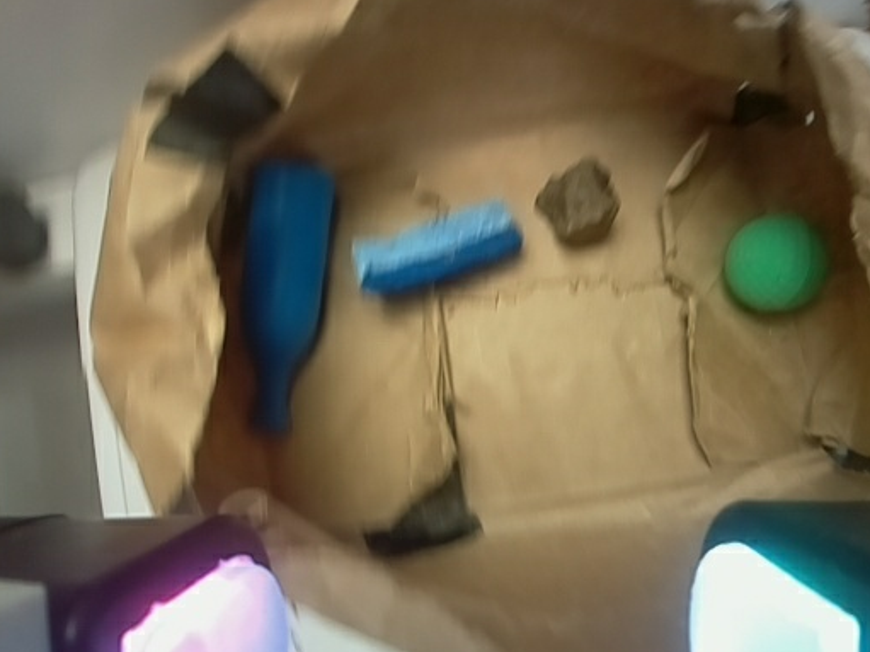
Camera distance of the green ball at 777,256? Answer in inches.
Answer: About 8.6 in
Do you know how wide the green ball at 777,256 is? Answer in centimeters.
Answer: About 3.8 cm
